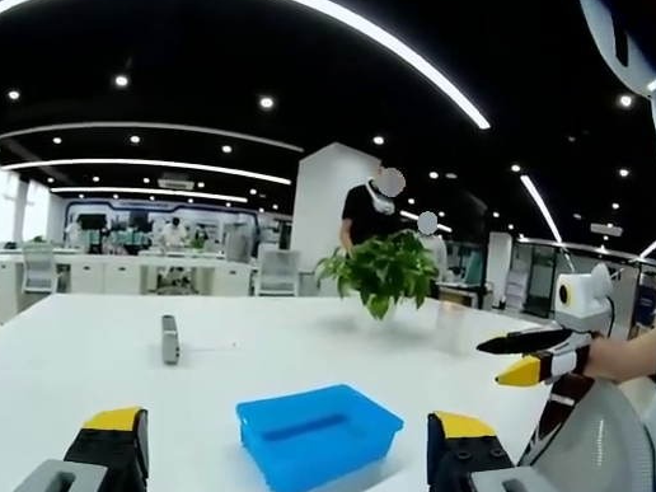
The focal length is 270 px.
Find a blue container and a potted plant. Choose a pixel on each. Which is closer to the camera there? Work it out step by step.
Blue container: at (308, 439), depth ≈ 30.2 cm
Potted plant: at (390, 270), depth ≈ 72.1 cm
Compare the depths: 30.2 < 72.1
Closer to the camera: blue container
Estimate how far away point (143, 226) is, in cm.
486.2
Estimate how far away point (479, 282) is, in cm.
154.7
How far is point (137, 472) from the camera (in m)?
0.060
